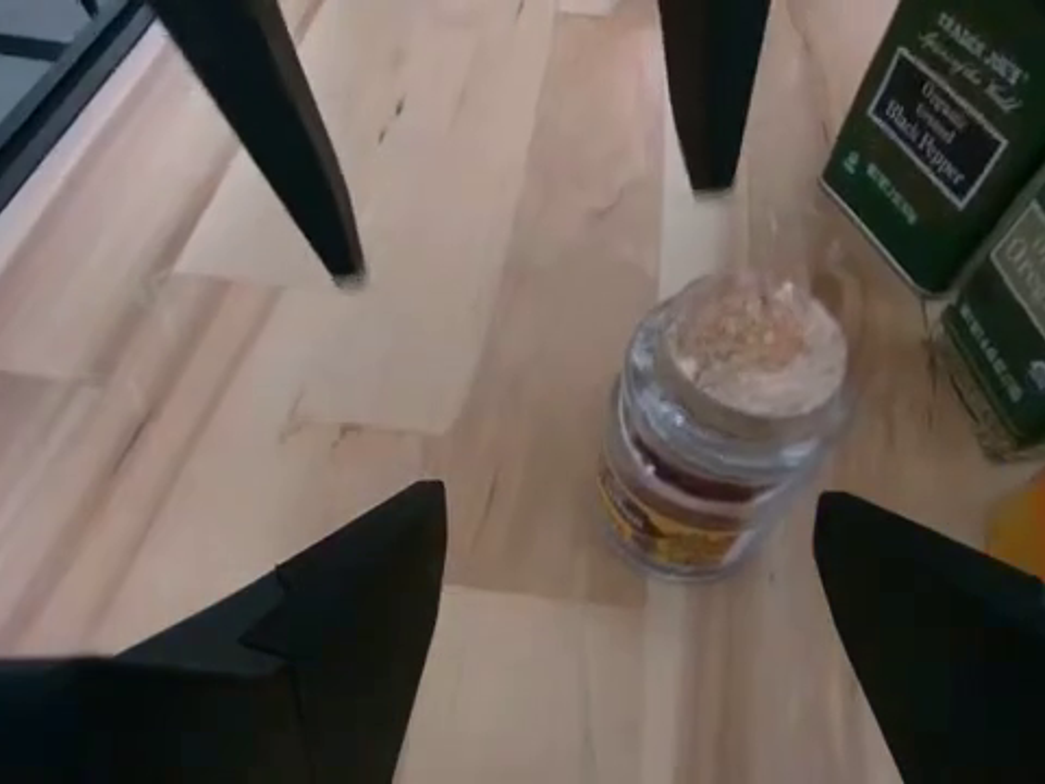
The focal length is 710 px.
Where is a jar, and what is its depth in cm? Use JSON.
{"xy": [728, 412], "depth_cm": 10.9}
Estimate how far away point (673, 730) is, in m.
0.137
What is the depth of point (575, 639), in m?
0.145
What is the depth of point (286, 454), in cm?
16.3
